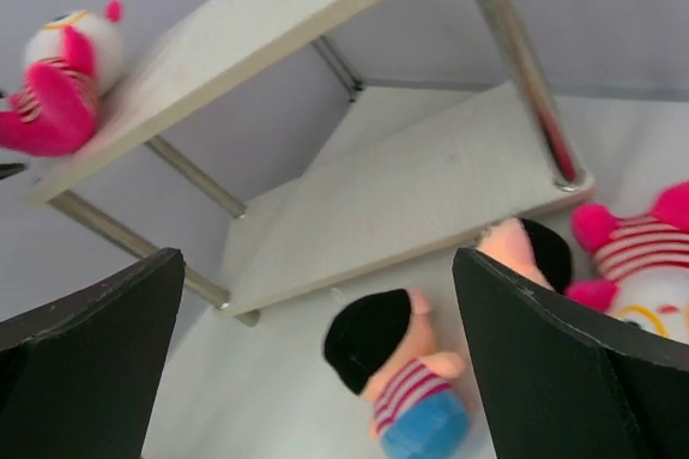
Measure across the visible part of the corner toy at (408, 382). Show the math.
True size ≈ 15.6 cm
Edges: (358, 300), (451, 453)
Size in the image = √((451 - 358)² + (453 - 300)²) = 179 px
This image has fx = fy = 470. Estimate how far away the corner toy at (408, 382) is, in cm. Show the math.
Depth = focal length · true size / size in the image = 470 · 15.6 / 179 = 41.0 cm
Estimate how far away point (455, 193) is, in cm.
52.8
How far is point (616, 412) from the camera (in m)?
0.07
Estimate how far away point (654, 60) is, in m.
0.52
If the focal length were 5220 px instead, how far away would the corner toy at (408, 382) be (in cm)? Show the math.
Depth = focal length · true size / size in the image = 5220 · 15.6 / 179 = 454.9 cm
